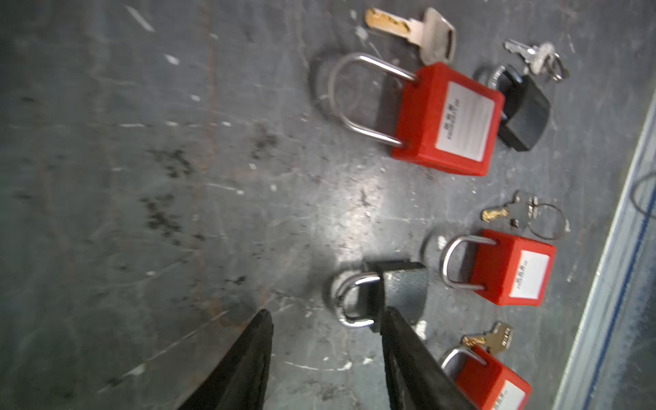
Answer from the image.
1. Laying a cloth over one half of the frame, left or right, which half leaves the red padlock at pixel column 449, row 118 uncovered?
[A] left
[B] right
A
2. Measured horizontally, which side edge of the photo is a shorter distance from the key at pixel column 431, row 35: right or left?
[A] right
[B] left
A
